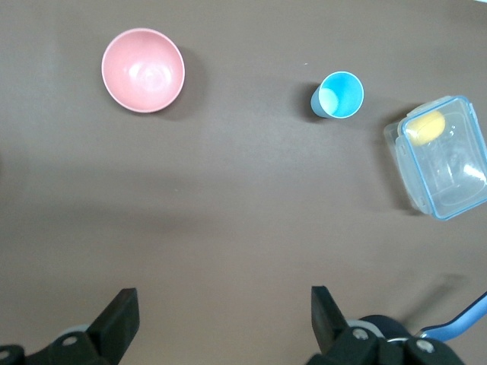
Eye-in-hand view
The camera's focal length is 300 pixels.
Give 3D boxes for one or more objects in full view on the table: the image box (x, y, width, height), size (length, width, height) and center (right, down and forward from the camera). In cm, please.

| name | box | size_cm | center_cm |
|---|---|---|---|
| pink bowl | [101, 28, 84, 85] | [13.5, 13.4, 3.9] | [-17.3, -19.5, 52.3] |
| blue cup | [310, 71, 54, 48] | [8.5, 7.7, 6.3] | [16.3, -15.6, 53.6] |

